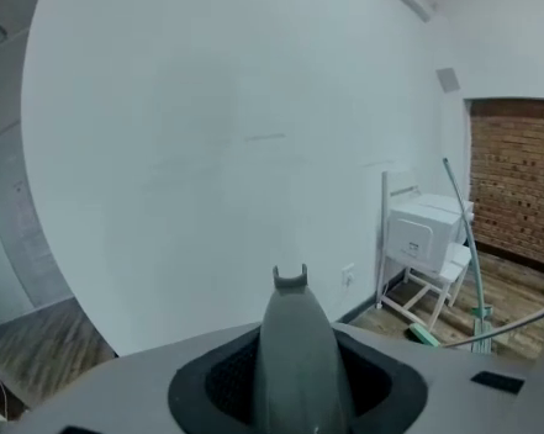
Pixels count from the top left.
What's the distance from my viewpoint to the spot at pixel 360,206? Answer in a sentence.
The depth of the spot at pixel 360,206 is 80.1 centimetres.
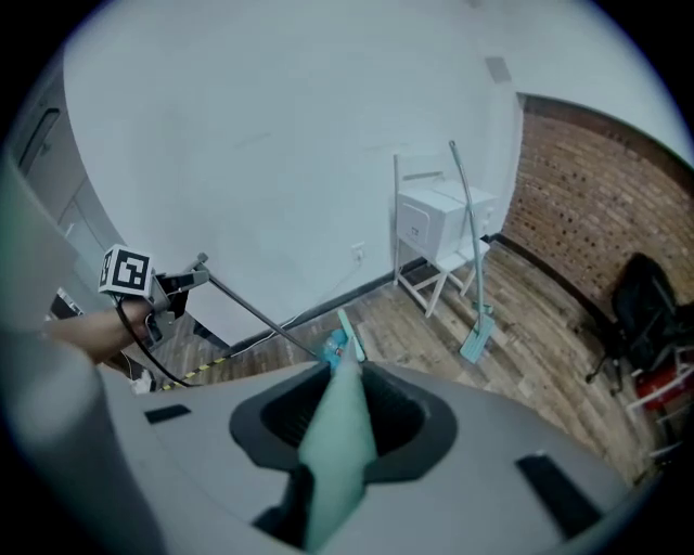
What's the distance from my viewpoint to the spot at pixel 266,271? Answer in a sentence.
The depth of the spot at pixel 266,271 is 77.3 centimetres.
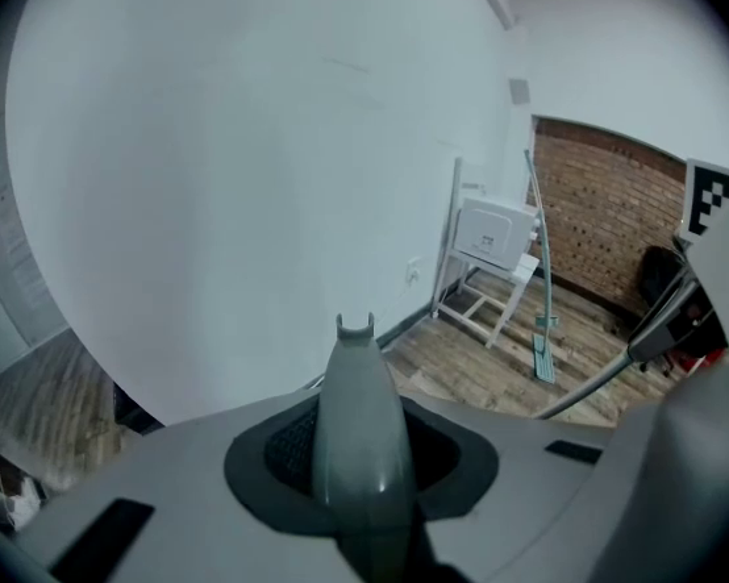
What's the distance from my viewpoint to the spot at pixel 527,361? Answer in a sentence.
The depth of the spot at pixel 527,361 is 85.6 centimetres.
